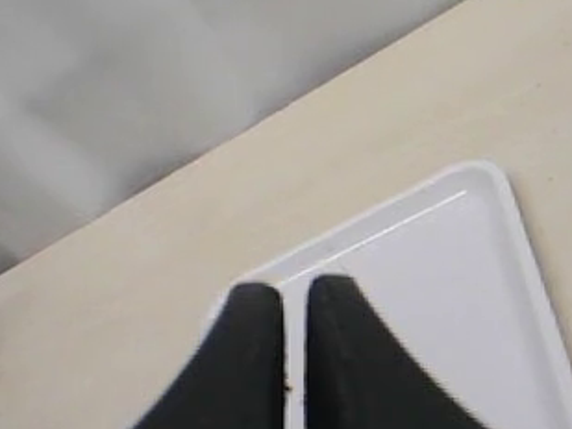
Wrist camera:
Is the tray @ column 482, row 283 at less than 770mm from the camera? Yes or no?
yes
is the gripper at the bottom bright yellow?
no, the gripper's fingers are black.
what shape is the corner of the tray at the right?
rounded
Could you figure out which of the surface at column 472, row 171 and the surface at column 24, row 43 is farther away?
the surface at column 24, row 43
What's nearer the camera in this picture, the surface at column 559, row 156 or the surface at column 34, row 400?
the surface at column 559, row 156
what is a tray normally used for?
it's normally used for holding or carrying things.
